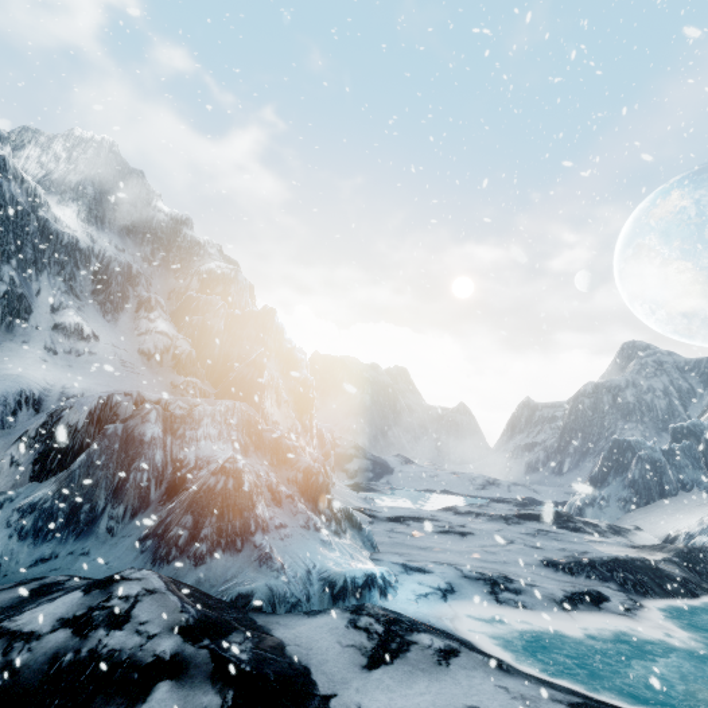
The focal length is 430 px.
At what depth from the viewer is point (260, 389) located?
30.1 m

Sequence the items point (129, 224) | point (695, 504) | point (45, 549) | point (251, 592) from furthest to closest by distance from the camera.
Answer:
point (129, 224) → point (695, 504) → point (45, 549) → point (251, 592)

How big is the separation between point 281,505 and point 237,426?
341cm

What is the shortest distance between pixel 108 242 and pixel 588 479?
151ft

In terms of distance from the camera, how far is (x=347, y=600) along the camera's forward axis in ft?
37.2

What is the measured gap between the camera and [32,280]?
981 inches

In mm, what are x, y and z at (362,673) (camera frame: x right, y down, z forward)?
(176, 5312, 7524)

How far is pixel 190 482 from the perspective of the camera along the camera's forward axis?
13.9 meters

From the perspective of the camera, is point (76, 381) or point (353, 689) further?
point (76, 381)

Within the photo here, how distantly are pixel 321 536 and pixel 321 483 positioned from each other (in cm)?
245

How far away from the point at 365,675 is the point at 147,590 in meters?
4.17

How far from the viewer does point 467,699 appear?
23.2ft

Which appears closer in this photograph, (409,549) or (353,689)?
(353,689)

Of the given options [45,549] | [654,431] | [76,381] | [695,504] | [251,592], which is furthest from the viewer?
[654,431]

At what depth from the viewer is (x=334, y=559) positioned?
43.2 feet

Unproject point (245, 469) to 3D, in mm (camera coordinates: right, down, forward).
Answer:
(-3620, 3850, 15115)

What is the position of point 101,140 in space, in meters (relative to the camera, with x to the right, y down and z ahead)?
(-22.19, -18.96, 38.46)

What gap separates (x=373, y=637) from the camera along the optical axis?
8.47 m

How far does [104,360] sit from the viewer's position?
24.3 meters

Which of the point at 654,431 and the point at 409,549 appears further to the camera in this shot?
the point at 654,431

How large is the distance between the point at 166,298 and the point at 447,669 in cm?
3391

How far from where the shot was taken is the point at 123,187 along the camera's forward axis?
39.5m

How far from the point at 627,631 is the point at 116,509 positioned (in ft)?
48.0
